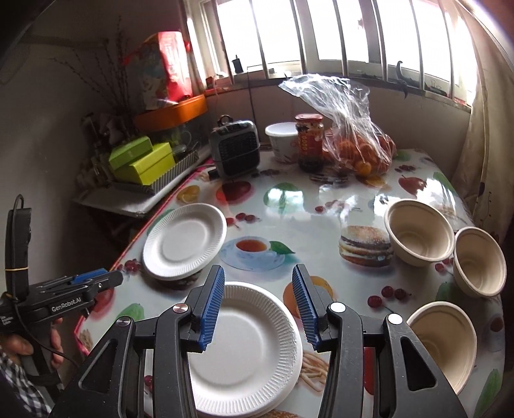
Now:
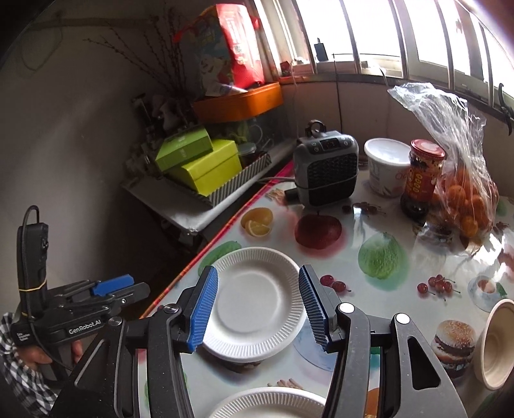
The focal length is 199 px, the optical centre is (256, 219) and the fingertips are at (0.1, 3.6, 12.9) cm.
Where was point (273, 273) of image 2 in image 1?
[201, 218]
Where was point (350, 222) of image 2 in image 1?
[257, 182]
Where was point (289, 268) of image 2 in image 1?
[213, 211]
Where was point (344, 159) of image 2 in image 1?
[245, 136]
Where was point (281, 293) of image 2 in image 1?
[207, 228]
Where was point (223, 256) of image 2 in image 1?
[164, 216]
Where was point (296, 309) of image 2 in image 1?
[217, 235]
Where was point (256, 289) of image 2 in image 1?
[189, 231]
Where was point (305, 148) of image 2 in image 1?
[215, 132]
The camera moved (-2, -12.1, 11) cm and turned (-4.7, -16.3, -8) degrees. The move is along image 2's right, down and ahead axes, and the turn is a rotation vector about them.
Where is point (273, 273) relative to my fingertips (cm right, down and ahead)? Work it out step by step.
In image 1: (201, 218)
Lens distortion: small
With the camera's turn undone = (201, 218) rotated by (4.7, 16.3, 8) degrees = (260, 198)
Disparity in y = 198 - 273 = -75 px
Pixels from centre = 198 - 219 = -21 px
Depth = (focal length · move down - pixels from centre · move ahead) / disparity = (199 · (-12.1) - (-21) · 11) / (-75) = (-2407.9 - (-231)) / (-75) = -2176.9 / (-75) = 29.0 cm
Right of the camera ≈ 2.6 cm
Down from the camera ≈ 8.2 cm
From the fingertips = (right, down, depth) - fingertips = (2.6, 8.2, 29.0) - (0.1, 3.6, 12.9) = (2.5, 4.6, 16.1) cm
Is that point where the fingertips would close? no
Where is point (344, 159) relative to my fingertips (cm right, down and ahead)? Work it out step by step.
In image 1: (245, 136)
Lens distortion: large, but it has little effect on this depth
With the camera's turn undone = (245, 136) rotated by (4.7, 16.3, 8) degrees = (317, 116)
Disparity in y = 116 - 159 = -43 px
Pixels from centre = 116 - 219 = -103 px
Depth = (focal length · move down - pixels from centre · move ahead) / disparity = (199 · (-12.1) - (-103) · 11) / (-43) = (-2407.9 - (-1133)) / (-43) = -1274.9 / (-43) = 29.6 cm
Right of the camera ≈ 14.6 cm
Down from the camera ≈ -9.9 cm
From the fingertips = (right, down, depth) - fingertips = (14.6, -9.9, 29.6) - (0.1, 3.6, 12.9) = (14.5, -13.5, 16.7) cm
Is that point where the fingertips would close? no
